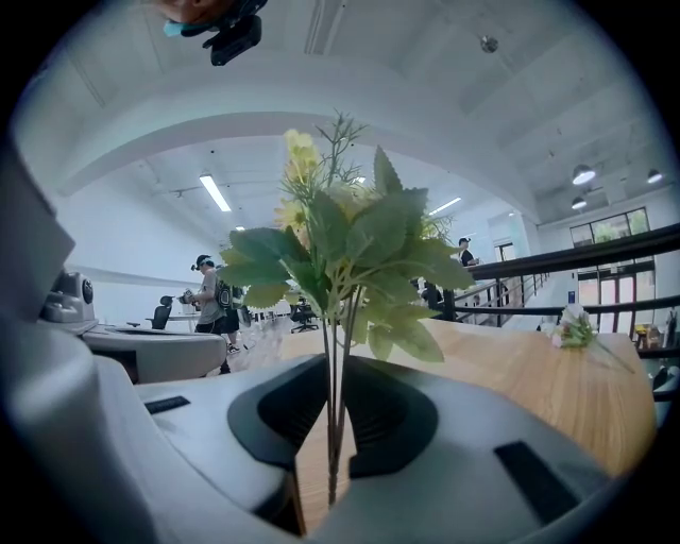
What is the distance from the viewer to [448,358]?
0.395 metres

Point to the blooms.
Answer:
[341,239]

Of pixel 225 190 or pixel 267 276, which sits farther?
pixel 225 190

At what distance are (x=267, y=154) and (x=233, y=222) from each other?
2705 millimetres

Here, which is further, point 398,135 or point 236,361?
point 236,361

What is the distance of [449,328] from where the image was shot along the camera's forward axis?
0.639 m

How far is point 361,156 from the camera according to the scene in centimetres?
265.2

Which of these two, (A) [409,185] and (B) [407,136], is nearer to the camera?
(B) [407,136]

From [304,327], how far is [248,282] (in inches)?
143.84

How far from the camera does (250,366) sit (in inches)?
72.89

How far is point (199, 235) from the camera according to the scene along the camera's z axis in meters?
3.527

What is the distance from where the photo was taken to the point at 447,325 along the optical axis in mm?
686

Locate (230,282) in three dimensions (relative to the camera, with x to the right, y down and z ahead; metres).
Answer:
(-0.081, 0.008, 0.105)

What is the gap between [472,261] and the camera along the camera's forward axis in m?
2.640

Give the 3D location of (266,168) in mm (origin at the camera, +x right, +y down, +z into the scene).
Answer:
(-1322, -1845, 2445)

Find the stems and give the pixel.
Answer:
(335, 444)

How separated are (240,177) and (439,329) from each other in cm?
359.0

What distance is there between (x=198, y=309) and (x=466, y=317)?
3.509 meters

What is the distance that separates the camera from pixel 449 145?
1.212 metres
